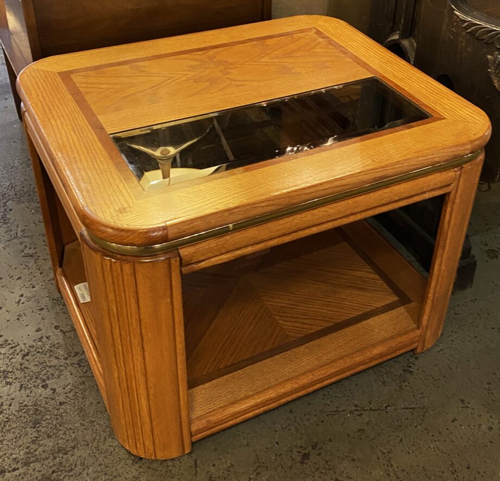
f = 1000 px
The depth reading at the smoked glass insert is 1.6 m.
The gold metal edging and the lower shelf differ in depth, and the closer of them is the gold metal edging.
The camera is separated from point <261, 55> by 1.8 m.
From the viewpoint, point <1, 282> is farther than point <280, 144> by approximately 0.5 m.
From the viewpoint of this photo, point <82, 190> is 1.4 m away.
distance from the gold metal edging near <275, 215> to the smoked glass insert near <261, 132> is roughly 0.2 m
